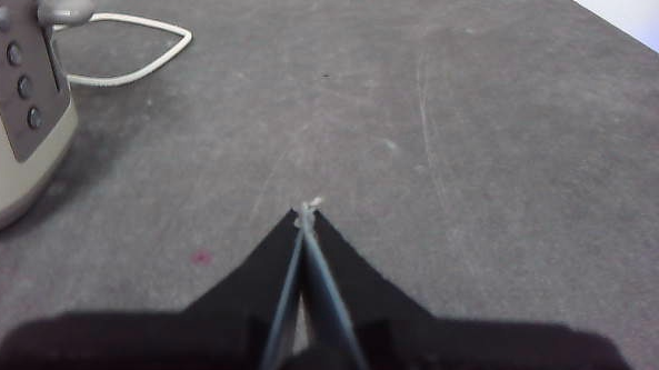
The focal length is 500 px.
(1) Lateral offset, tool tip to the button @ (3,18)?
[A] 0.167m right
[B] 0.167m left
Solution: B
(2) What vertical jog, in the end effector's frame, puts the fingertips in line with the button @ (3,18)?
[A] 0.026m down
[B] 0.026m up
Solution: B
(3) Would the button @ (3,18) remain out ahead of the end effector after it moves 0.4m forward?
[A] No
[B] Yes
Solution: A
